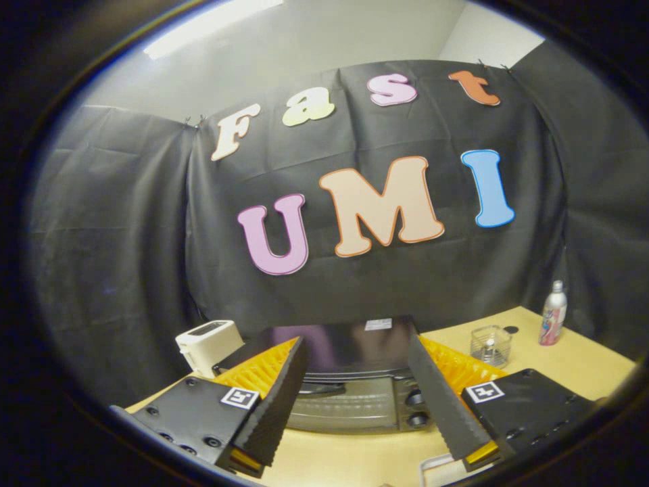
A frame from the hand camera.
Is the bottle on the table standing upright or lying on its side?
The bottle is standing upright.
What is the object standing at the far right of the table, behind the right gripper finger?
It is a bottle with a white top.
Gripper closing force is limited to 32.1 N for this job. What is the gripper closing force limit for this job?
32.1 N
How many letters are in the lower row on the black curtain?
There are three letters in the lower row.
Distance to the spot at (196, 216) exceeds distance to the spot at (409, 217) by how much? A rough figure will do.
The spot at (196, 216) is 26cm farther back.
